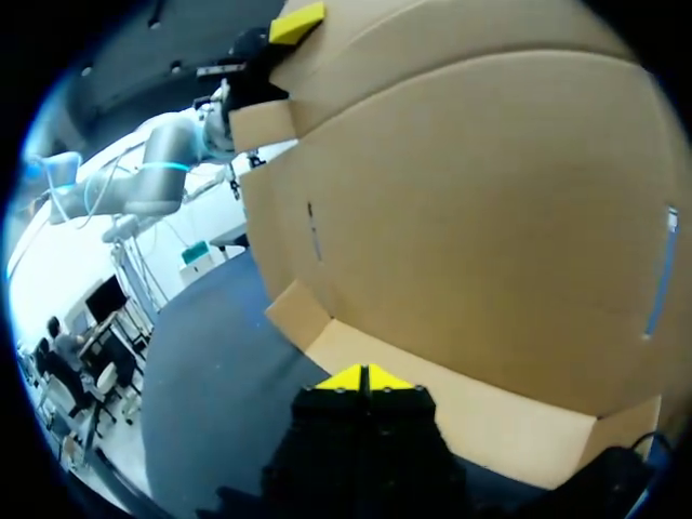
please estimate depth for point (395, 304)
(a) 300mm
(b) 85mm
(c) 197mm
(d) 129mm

(d) 129mm

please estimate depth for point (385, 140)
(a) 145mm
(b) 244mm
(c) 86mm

(c) 86mm

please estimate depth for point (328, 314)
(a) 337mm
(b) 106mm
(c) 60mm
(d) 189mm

(d) 189mm

